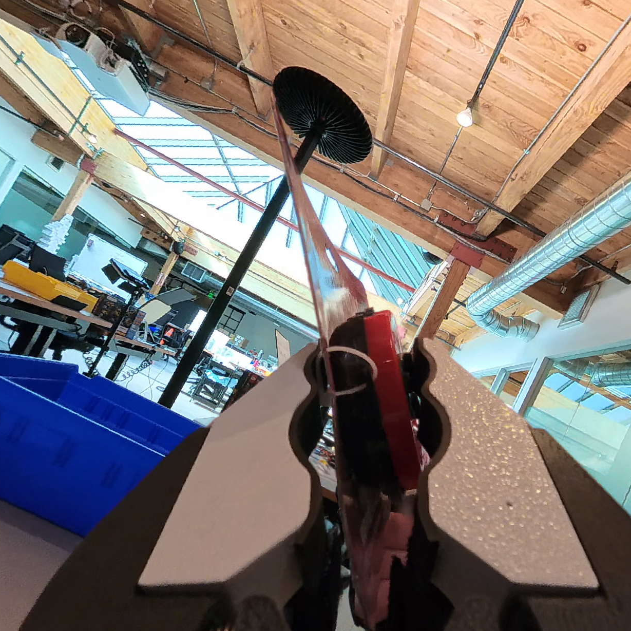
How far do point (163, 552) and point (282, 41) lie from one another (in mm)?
4551

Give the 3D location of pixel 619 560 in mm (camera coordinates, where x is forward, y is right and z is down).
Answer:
(53, 48, 39)

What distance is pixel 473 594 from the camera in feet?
0.184

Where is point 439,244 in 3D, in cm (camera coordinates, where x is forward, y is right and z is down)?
(436.6, 134.4, -68.6)

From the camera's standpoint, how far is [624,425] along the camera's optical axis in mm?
2520

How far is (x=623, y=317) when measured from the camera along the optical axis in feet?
10.162

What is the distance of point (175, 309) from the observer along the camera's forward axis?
4119mm

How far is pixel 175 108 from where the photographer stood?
4.859 meters

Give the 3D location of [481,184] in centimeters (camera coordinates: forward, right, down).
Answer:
(399.1, 161.5, -118.7)

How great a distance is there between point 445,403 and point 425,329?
14.098 feet

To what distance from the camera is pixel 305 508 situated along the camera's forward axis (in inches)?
2.76

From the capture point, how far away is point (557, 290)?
4215 millimetres

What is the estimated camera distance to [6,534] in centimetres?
35.2

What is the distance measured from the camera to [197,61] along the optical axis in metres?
4.723
